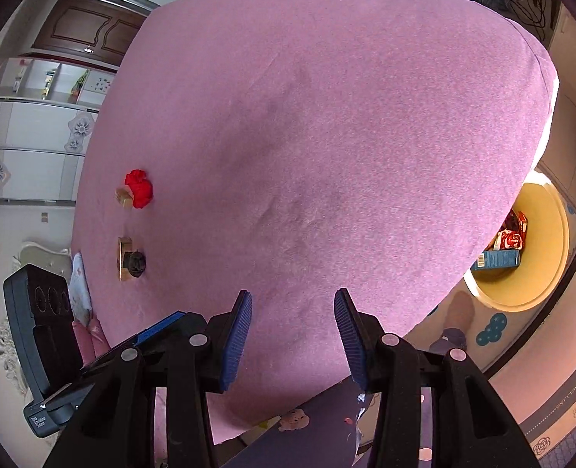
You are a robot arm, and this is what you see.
The camera is separated from the spot at 189,196 by 37 cm.
The distance between the lens and the spot at 193,196 is 36 cm.
The distance between the lens and the spot at 495,229 is 16 cm.
Taking depth into account, the spot at 189,196 and the spot at 226,276 are 15 cm apart.
The real-world distance between the spot at 495,229 and the spot at 385,93 is approximately 17 cm.
The distance from the camera to the spot at 149,289 minus the distance to the spot at 325,233 comes out to 24 cm.
The camera's distance to the spot at 385,93 comes out to 19 cm.
The spot at 149,289 and the spot at 325,233 sit about 45 cm from each other.
